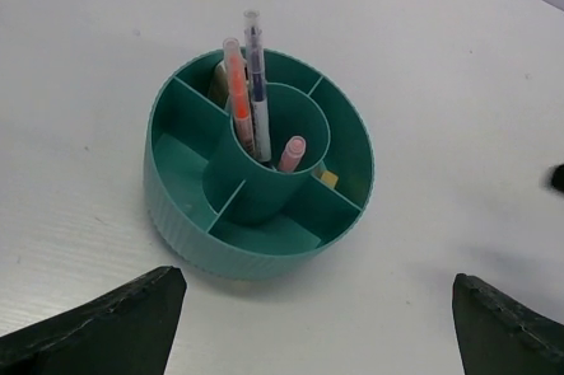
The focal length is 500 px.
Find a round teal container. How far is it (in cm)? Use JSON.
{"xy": [242, 220], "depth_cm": 35.4}
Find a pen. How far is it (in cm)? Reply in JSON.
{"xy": [251, 17], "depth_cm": 25.4}
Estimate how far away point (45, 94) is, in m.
0.365
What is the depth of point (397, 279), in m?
0.435
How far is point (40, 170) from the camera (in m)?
0.347
